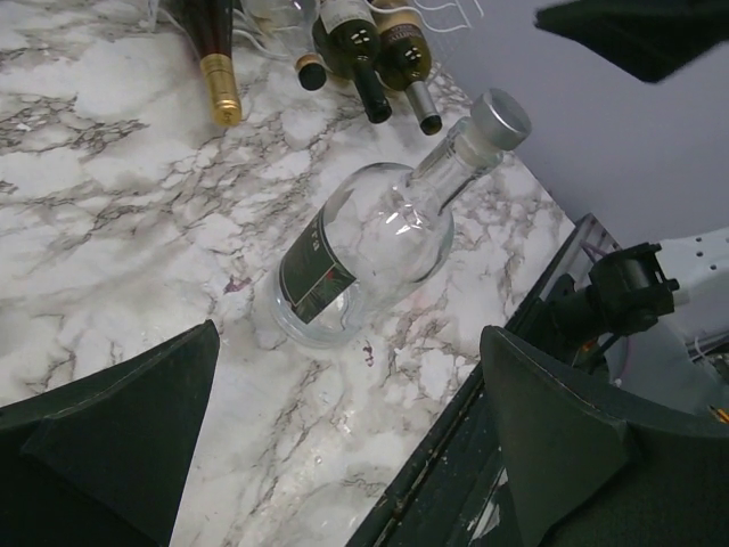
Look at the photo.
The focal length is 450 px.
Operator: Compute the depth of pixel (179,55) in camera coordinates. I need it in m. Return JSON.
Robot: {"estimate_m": 0.458}
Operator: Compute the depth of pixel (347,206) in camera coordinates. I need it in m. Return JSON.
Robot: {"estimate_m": 0.290}
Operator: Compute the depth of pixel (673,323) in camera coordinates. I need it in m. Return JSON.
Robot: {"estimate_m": 0.794}
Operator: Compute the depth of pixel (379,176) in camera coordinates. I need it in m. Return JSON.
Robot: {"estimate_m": 0.288}
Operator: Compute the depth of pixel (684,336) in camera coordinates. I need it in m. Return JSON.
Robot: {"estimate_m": 0.794}
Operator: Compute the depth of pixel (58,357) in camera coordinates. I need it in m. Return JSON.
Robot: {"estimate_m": 0.284}
